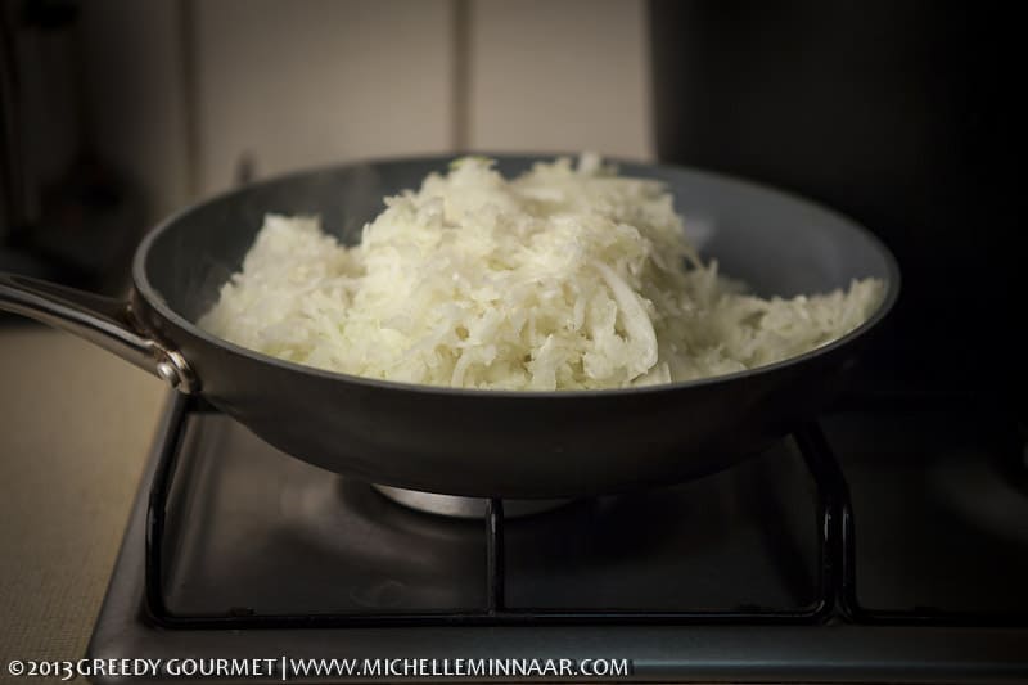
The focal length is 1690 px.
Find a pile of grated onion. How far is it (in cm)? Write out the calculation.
Position in the image: (519, 289)
Edges: (226, 284), (879, 300)
Size in the image = sqrt((879 - 226)^2 + (300 - 284)^2) = 653 px
Physical size ≈ 24.3 cm
Depth = focal length * physical size / size in the image = 1690 * 24.3 / 653 = 62.9 cm
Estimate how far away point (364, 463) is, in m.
0.568
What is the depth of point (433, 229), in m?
0.639
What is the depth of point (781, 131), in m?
0.770
